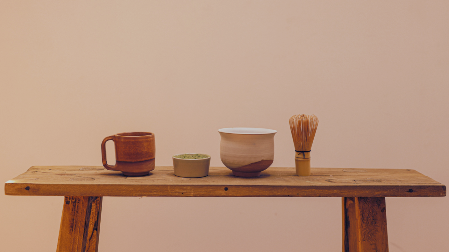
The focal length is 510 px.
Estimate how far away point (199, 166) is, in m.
0.917
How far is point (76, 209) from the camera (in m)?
0.920
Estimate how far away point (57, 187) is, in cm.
87.0
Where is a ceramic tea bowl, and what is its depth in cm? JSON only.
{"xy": [247, 149], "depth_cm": 90.7}
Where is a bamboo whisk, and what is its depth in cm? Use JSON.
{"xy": [303, 140], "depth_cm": 93.4}
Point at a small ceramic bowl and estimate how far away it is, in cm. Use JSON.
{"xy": [191, 166], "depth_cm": 91.6}
